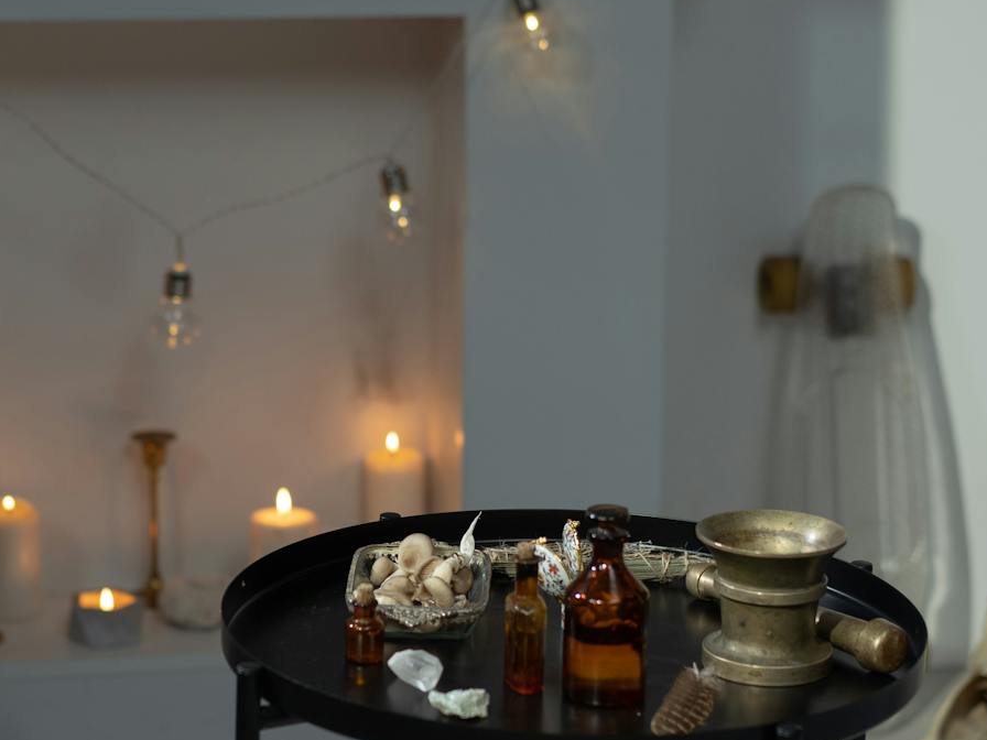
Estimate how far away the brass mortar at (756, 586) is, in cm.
187.3
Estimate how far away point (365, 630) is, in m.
1.926
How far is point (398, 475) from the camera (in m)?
3.418
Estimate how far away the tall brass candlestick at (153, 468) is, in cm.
334.6
